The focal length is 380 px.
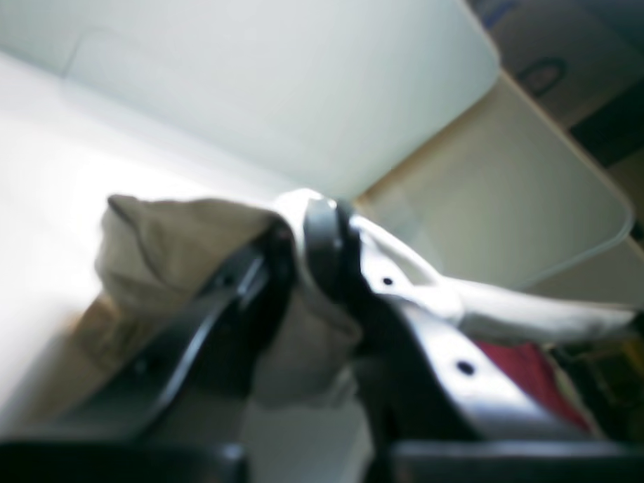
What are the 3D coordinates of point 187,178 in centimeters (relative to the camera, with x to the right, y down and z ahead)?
(-21.6, -10.0, 60.4)

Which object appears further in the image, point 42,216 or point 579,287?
point 579,287

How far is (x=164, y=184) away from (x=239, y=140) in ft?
0.662

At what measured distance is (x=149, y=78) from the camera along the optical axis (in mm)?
576

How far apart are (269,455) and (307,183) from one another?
57.4cm

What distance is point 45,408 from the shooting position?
30.9cm

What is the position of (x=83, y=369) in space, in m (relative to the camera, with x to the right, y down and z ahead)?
(-0.222, 0.119, 0.344)

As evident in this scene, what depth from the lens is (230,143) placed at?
2.332 feet

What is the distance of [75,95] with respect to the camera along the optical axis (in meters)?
0.544

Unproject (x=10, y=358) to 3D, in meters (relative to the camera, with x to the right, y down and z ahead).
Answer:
(-0.266, 0.100, 0.313)

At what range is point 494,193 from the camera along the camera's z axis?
91.0cm

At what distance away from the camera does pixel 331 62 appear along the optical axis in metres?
0.638

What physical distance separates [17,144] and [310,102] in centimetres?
44.5

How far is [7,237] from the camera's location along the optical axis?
1.204 ft

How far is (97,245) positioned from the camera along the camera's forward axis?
429 millimetres

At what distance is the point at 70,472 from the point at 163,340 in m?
0.031

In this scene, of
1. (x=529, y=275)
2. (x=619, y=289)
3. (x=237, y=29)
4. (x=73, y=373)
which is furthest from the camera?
(x=619, y=289)

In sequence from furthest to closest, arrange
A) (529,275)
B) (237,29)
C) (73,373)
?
(529,275) > (237,29) > (73,373)

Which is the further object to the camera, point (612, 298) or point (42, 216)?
point (612, 298)

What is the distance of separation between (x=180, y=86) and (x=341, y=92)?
276 mm

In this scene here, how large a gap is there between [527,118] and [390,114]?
0.349 metres

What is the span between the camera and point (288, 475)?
42.2cm
